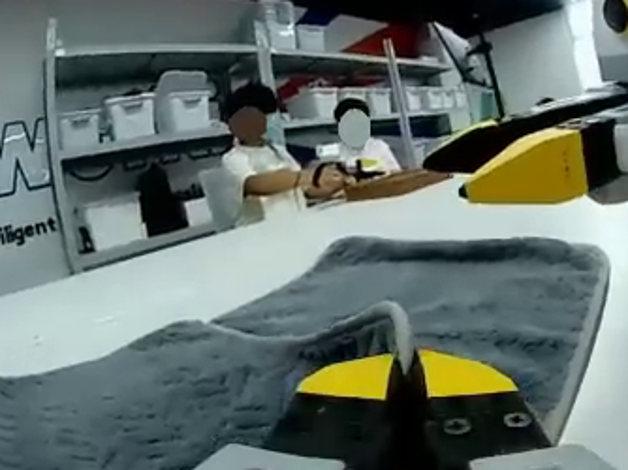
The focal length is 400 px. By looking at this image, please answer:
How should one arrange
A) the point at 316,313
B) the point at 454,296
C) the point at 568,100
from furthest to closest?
the point at 316,313 > the point at 454,296 > the point at 568,100

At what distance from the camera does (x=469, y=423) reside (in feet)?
0.236

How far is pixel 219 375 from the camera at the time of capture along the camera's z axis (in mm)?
259

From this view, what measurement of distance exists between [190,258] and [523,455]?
86.3 centimetres

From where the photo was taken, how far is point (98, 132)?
2077mm

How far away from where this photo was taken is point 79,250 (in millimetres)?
2161

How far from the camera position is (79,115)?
1968mm

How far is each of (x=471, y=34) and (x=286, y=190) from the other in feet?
16.654

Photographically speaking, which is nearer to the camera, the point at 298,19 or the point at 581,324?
the point at 581,324

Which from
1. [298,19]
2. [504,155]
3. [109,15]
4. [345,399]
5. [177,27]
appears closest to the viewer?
[345,399]

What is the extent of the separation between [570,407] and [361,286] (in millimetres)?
262

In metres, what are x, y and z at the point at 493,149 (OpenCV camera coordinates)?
(0.098, -0.046, 0.199)

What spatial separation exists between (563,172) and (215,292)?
465 millimetres

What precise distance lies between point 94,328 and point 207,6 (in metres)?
3.316

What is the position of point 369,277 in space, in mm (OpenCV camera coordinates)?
(58, 45, 419)

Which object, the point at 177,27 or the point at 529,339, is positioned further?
the point at 177,27

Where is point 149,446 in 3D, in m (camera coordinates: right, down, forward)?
(-0.095, 0.116, 0.183)

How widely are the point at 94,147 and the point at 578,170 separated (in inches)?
89.80

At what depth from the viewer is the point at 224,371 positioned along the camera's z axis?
26.3 cm

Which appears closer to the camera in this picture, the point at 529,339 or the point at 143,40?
the point at 529,339

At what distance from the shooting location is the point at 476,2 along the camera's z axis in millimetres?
4122

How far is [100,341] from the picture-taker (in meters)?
0.392

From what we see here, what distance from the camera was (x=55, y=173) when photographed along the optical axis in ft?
5.781
